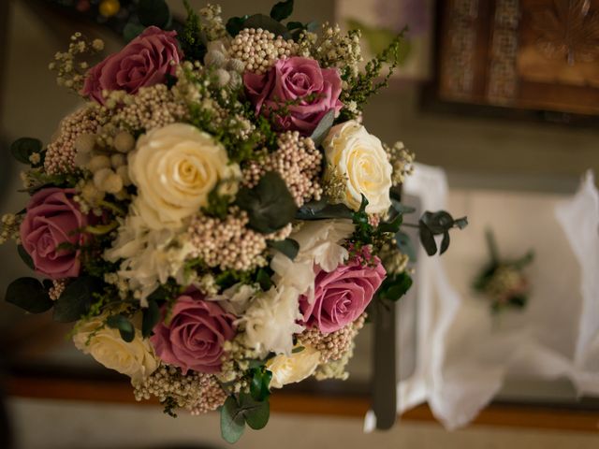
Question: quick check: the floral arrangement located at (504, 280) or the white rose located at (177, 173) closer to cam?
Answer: white rose

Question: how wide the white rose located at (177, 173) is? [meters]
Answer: 0.058

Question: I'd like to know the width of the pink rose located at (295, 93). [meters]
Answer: 0.058

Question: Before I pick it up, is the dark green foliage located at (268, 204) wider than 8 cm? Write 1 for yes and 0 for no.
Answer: 0

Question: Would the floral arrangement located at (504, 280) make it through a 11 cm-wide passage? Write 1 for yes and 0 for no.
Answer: 1

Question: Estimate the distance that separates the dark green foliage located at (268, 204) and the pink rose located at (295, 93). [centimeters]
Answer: 7.9

